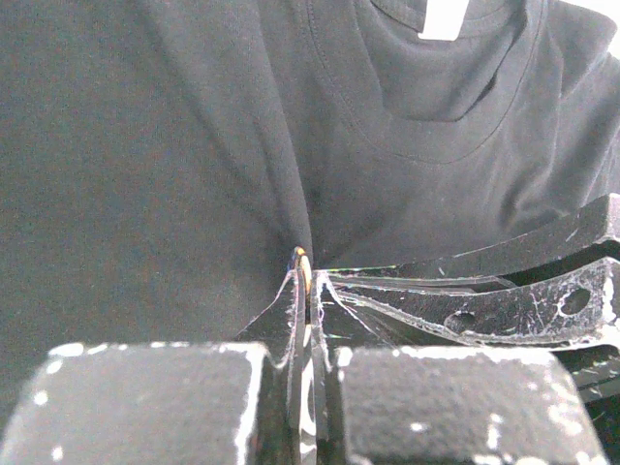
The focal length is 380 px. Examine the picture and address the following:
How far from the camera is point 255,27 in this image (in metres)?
0.161

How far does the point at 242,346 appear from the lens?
35 mm

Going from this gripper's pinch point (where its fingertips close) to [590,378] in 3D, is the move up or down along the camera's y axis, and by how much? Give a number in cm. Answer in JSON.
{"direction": "down", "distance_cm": 1.8}

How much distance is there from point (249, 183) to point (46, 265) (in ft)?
0.270

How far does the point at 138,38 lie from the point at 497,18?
0.699ft

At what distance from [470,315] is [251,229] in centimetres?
9.7

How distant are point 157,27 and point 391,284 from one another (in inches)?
5.34

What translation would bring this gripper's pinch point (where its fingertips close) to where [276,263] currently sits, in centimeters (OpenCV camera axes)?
(-1.5, -0.5, 2.9)

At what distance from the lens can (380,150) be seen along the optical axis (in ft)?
0.659

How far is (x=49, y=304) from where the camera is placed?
13.5 cm

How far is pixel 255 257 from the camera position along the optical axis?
0.173 metres

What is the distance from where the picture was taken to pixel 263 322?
95 mm

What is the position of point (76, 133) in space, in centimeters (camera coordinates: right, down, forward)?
(-8.5, -3.7, 13.4)

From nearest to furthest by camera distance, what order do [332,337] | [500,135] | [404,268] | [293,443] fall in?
[293,443] < [332,337] < [404,268] < [500,135]

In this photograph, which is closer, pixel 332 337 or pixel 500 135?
pixel 332 337

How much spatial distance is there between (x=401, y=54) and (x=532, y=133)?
12.4cm

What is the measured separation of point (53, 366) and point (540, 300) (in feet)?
0.381

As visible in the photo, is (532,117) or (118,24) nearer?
(118,24)

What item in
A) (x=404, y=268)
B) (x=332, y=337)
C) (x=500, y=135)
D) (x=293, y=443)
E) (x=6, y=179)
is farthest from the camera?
(x=500, y=135)

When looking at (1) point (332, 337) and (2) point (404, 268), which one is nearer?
(1) point (332, 337)

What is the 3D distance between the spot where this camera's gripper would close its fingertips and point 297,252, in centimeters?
3.1

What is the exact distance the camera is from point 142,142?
145 millimetres

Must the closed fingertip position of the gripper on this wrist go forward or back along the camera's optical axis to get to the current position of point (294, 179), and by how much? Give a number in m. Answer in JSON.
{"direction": "forward", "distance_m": 0.024}

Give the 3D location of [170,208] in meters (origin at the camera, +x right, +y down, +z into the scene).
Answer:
(-0.058, -0.011, 0.153)

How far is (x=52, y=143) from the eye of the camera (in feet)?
0.429

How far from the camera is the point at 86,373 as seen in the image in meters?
0.033

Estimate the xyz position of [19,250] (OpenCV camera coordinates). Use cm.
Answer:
(-10.1, 0.5, 12.9)
